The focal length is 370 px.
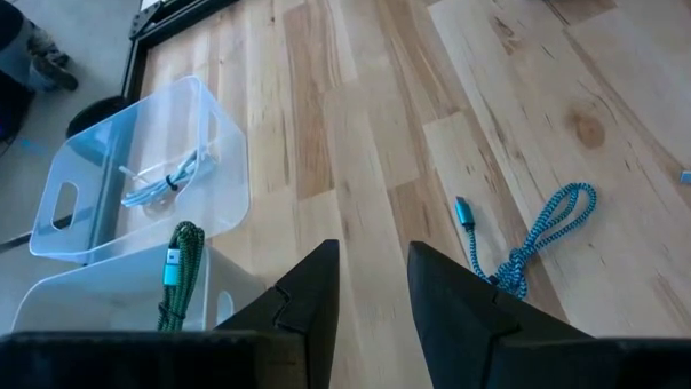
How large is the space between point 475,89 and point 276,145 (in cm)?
19.8

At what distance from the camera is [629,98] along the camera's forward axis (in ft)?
0.870

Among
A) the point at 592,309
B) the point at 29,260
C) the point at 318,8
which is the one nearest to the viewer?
the point at 592,309

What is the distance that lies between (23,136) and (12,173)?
0.367 metres

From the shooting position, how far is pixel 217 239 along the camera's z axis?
14.12 inches

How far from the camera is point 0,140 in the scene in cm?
287.6

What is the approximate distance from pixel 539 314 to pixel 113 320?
399 mm

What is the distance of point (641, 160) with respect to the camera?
244 mm

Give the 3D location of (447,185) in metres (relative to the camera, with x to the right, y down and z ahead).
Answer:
(0.080, -0.007, 0.290)

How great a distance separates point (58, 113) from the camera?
270.5 cm

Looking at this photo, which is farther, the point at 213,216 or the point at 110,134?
the point at 110,134

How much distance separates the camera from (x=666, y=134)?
24.6 centimetres

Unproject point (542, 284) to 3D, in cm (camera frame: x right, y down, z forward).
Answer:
(12.6, 5.7, 23.5)

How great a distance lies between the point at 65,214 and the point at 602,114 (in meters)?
0.495

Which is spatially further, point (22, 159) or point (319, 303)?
point (22, 159)

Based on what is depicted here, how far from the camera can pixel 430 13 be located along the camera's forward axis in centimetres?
38.3

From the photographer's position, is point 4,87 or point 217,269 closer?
point 217,269

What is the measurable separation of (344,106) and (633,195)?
245 mm

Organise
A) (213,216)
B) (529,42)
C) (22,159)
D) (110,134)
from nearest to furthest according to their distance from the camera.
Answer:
(529,42) < (213,216) < (110,134) < (22,159)

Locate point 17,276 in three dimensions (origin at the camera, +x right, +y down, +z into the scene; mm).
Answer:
(-1794, 448, 1988)

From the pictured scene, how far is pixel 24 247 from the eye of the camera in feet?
6.819

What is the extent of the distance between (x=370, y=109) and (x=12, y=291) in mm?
2479

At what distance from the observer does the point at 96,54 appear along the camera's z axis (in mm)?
2895
